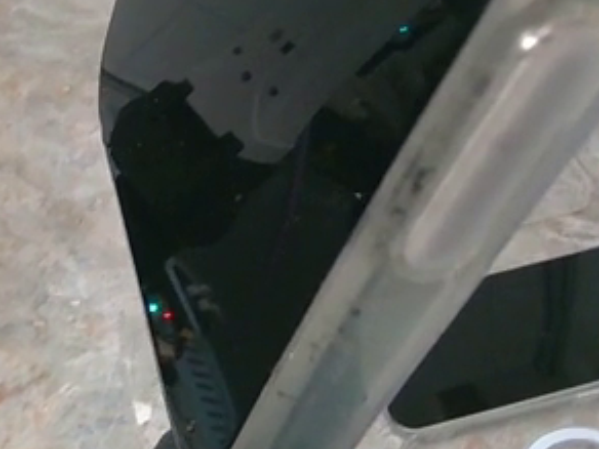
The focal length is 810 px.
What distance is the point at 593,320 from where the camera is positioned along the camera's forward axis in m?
0.388

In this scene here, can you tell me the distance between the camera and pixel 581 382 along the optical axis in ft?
1.204

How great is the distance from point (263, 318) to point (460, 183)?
0.027 meters

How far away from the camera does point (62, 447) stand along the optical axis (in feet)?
1.188

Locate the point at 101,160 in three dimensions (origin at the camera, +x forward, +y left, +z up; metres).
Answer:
(0.493, 0.124, 0.040)

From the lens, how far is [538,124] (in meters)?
0.055

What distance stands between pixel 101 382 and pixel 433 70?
0.353 metres

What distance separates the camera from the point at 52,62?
22.47 inches

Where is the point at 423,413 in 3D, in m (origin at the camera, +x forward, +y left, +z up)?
(0.361, -0.053, -0.082)

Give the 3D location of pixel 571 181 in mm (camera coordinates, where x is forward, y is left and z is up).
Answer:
(464, -152, 25)

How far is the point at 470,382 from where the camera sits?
370 mm

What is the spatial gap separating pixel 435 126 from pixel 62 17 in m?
0.610

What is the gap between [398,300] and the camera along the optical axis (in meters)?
0.064

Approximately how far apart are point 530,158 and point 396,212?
0.010 m

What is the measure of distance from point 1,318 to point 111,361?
6.9 centimetres

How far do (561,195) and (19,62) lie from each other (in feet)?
1.259

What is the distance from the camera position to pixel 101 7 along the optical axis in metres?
0.619

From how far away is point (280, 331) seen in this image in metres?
0.073
